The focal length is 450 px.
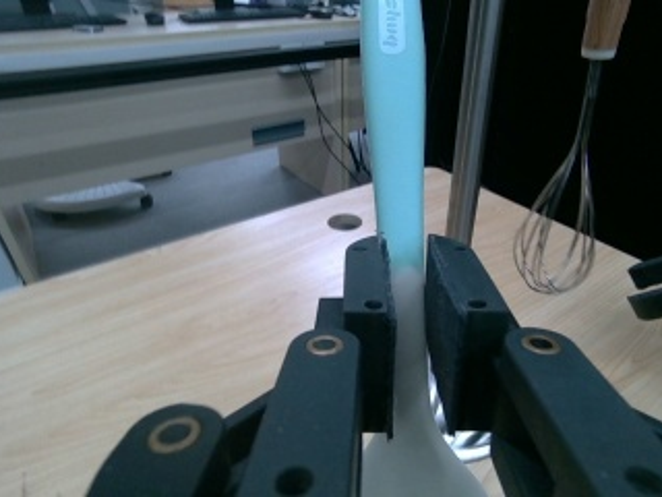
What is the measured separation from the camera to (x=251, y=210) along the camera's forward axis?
1.926 meters

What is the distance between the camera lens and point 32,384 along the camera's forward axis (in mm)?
412

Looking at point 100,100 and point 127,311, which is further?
point 100,100

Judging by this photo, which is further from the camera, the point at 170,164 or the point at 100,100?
the point at 170,164

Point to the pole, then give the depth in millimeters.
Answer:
(474, 114), 255 millimeters

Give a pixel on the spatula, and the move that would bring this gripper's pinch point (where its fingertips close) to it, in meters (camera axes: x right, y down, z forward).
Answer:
(396, 145), offset (-0.002, -0.025, -0.013)

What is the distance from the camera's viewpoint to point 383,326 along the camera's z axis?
0.249 feet

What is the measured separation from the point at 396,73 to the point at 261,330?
39.0 centimetres

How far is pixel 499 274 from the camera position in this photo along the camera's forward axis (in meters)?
0.524

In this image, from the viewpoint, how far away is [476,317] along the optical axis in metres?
0.074

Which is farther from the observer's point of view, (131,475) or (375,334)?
(375,334)

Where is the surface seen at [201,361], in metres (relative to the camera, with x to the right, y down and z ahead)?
(-0.120, 0.105, 0.426)

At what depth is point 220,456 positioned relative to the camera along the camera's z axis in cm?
5.6

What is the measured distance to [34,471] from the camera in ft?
1.118

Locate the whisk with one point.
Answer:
(555,235)

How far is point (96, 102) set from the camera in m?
1.318

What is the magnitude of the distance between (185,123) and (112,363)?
118.9 centimetres

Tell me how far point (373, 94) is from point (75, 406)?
0.401 m

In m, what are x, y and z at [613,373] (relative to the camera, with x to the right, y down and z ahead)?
(0.257, 0.114, 0.391)

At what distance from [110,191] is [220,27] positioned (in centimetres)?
82.3
